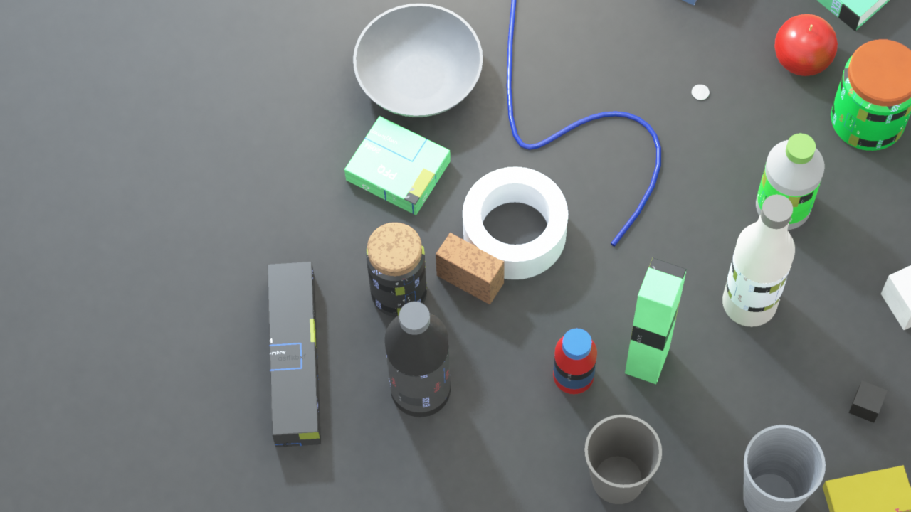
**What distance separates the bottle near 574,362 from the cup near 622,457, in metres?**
0.12 m or so.

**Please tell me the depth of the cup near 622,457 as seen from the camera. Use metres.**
Somewhere near 2.12 m.

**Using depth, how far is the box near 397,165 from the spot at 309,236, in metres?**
About 0.13 m.

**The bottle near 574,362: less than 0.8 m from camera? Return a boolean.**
false

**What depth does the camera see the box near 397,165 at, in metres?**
Close to 2.24 m.

